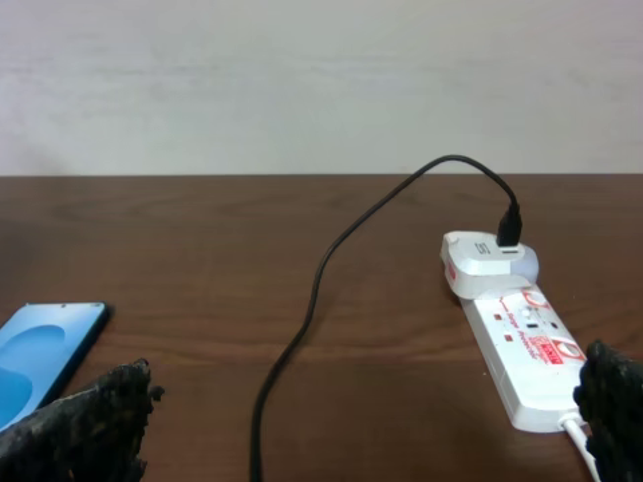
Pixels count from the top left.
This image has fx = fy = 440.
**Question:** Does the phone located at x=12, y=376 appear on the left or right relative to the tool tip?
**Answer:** Left for the phone located at x=12, y=376.

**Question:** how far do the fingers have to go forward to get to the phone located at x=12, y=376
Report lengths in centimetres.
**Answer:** Close to 15 cm.

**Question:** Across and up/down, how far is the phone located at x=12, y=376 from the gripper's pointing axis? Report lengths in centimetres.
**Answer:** Move 23 cm left and 13 cm down.

